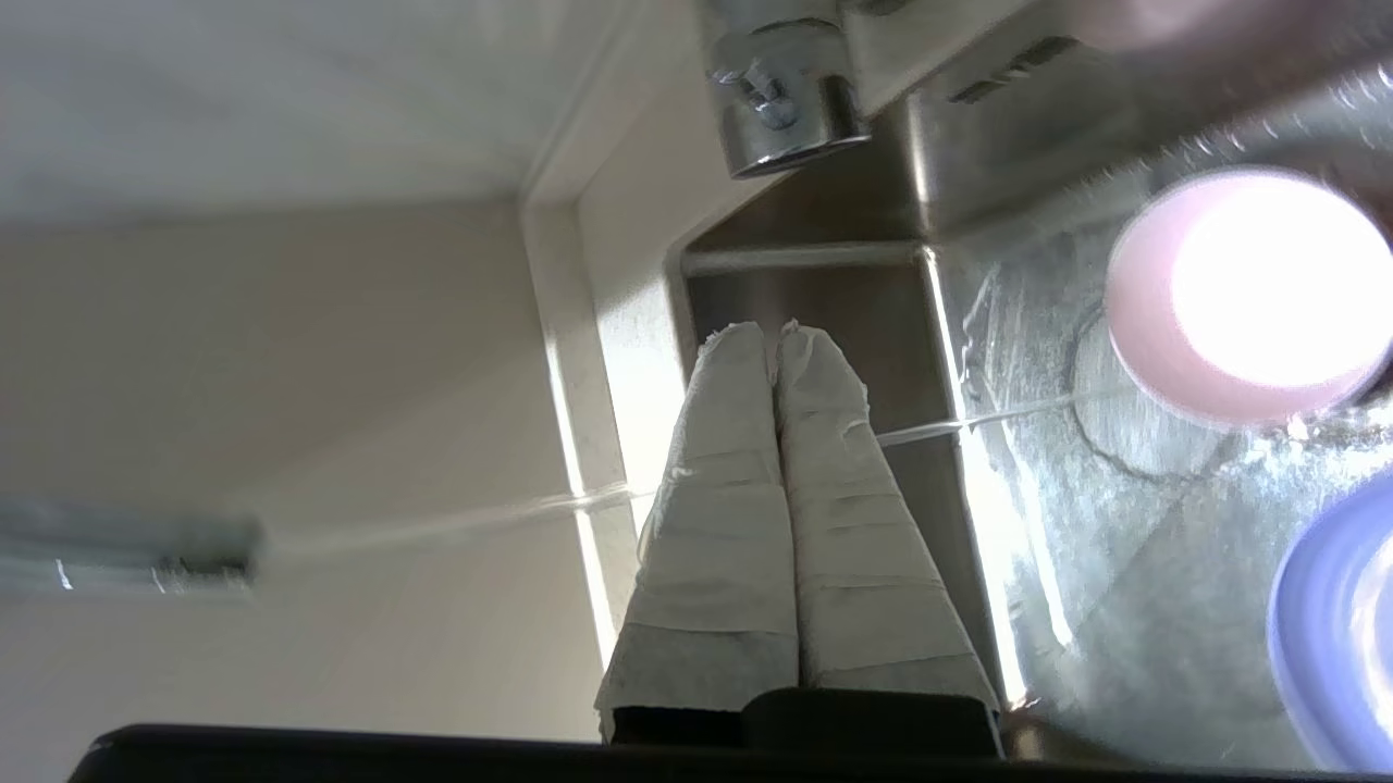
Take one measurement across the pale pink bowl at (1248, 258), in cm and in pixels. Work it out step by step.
Real size ~ 12.5 cm
Opposite edges: (1248, 166), (1248, 425)
Size in the image = 425 - 166 = 259 px
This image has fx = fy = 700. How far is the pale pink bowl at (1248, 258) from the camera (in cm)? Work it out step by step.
Distance from the camera = focal length * real size / size in the image = 700 * 12.5 / 259 = 33.8 cm
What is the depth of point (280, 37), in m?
0.352
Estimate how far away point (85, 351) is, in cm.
50.8
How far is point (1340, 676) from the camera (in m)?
0.331
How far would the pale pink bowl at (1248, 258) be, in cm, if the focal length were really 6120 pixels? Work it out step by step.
Distance from the camera = focal length * real size / size in the image = 6120 * 12.5 / 259 = 295.4 cm
